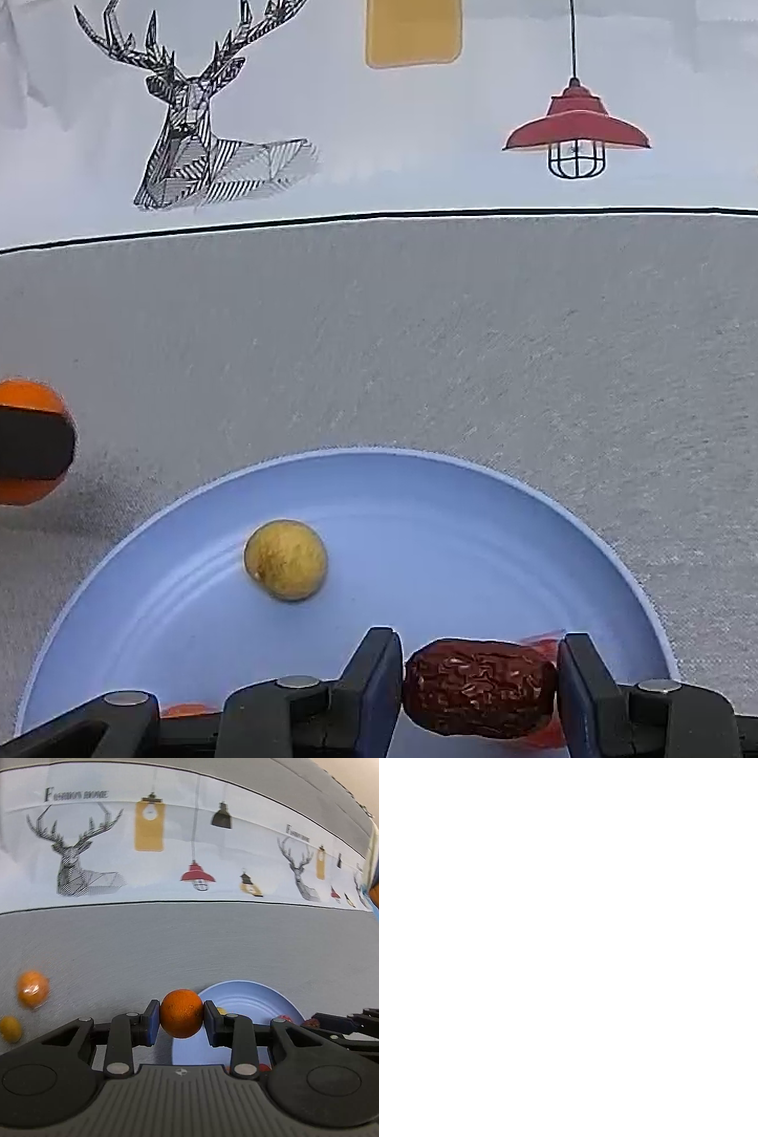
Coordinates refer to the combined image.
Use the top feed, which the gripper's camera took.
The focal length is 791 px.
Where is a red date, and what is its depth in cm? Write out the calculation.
Pixel: (480, 690)
Edges: (479, 736), (480, 640)
Span in pixels = sqrt((480 - 479)^2 + (736 - 640)^2) = 96 px
Actual span: about 1.8 cm
Depth = focal length * actual span / span in pixels = 791 * 1.8 / 96 = 14.8 cm
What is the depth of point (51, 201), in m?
0.46
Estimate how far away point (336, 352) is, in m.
0.34
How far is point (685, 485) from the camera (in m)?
0.28
